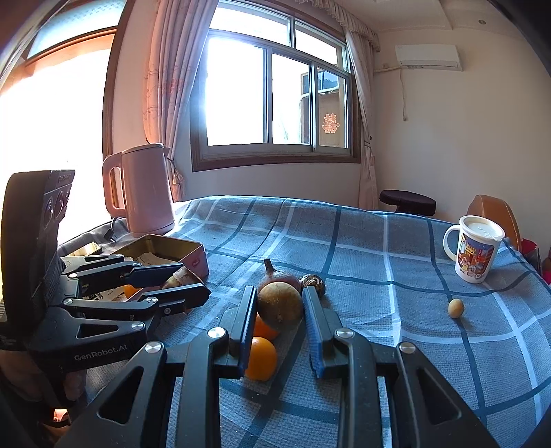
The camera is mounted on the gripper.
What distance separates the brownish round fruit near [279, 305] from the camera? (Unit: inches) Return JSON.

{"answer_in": 4.2}

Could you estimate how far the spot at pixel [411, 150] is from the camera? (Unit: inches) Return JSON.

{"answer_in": 75.2}

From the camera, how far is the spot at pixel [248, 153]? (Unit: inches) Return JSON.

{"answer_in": 56.2}

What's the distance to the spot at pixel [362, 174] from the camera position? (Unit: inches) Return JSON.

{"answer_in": 87.9}

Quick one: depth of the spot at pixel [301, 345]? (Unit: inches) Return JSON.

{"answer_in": 7.6}

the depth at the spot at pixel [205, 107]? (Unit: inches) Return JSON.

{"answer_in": 42.5}

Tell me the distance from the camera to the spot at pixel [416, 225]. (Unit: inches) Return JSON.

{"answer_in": 14.6}

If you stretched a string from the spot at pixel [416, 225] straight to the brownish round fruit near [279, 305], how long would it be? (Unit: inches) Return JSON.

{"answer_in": 15.5}

